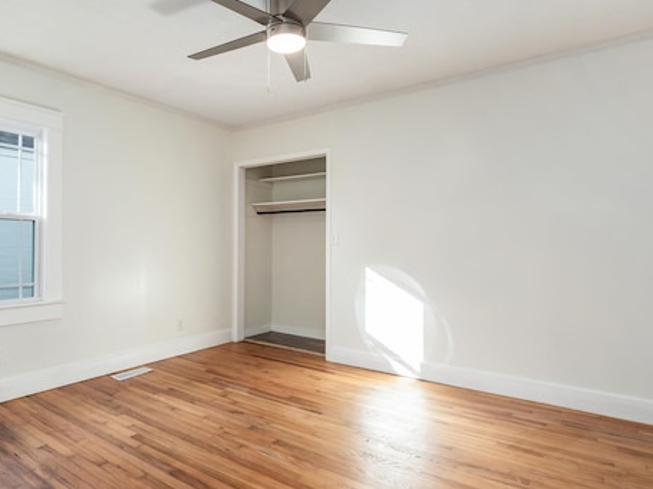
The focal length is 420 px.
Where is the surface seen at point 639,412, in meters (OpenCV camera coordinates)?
(2.13, 1.16, 3.18)

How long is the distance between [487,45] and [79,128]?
342 cm

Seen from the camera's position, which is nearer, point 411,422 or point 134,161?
point 411,422

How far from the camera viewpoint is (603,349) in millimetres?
3301

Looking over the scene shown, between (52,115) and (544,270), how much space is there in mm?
4214

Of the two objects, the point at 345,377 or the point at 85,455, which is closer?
the point at 85,455

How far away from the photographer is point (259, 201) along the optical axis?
565cm

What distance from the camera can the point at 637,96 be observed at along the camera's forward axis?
3186 mm

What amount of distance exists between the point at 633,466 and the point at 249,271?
407 centimetres

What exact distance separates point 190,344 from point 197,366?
1.90 feet

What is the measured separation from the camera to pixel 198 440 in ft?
8.40

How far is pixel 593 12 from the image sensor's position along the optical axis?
283 cm

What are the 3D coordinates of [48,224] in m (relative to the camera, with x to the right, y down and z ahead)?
(-2.34, -0.17, 3.27)

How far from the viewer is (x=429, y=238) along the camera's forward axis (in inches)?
155

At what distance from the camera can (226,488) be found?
2.09m

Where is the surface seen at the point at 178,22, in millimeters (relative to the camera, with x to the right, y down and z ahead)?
(-984, -1472, 2652)

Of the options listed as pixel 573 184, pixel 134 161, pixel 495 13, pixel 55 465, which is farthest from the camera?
pixel 134 161

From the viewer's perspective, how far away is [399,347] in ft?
13.4

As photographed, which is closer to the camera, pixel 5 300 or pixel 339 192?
pixel 5 300

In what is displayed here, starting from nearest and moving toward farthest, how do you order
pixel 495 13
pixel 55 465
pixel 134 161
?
pixel 55 465 < pixel 495 13 < pixel 134 161

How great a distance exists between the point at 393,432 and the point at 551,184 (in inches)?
87.3

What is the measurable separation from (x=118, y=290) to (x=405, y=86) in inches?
131

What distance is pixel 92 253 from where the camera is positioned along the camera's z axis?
363 centimetres
